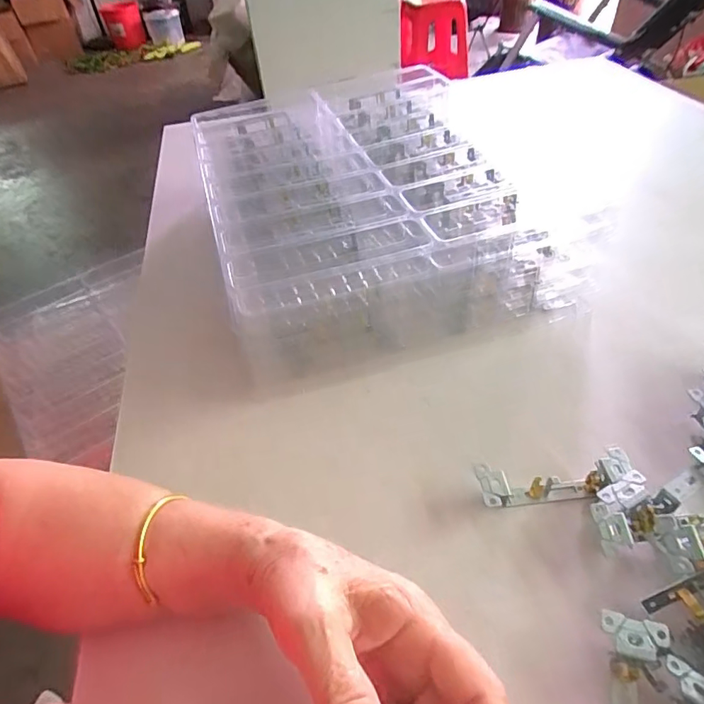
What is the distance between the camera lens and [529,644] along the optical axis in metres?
0.296

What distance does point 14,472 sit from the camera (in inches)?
12.95

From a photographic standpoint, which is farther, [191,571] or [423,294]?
[423,294]

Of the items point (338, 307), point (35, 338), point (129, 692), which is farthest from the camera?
point (35, 338)

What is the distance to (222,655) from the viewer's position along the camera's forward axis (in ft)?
0.925

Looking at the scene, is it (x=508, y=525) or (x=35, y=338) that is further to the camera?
(x=35, y=338)

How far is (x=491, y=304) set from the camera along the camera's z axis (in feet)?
1.547

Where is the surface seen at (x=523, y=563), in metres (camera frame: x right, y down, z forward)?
(0.110, 0.136, 0.317)

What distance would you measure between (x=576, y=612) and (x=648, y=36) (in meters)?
2.620

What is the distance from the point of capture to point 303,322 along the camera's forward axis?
412 mm

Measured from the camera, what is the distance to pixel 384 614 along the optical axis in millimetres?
223

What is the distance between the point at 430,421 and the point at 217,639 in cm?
22.5

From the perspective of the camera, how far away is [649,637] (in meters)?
0.260

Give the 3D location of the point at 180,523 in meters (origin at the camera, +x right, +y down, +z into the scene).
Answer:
(-0.102, 0.102, 0.293)

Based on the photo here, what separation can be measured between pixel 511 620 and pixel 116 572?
0.238 meters

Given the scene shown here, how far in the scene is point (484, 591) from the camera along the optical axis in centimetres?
31.3

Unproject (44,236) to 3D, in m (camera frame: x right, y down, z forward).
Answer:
(-1.527, -0.575, 2.443)

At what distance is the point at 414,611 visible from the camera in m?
0.222

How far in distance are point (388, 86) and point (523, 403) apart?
0.520 m

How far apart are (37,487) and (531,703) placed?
0.328 meters

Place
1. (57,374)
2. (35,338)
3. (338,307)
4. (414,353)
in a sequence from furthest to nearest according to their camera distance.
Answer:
(35,338), (57,374), (414,353), (338,307)

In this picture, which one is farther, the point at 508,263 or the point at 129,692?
the point at 508,263

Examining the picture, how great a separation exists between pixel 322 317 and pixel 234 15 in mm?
2276
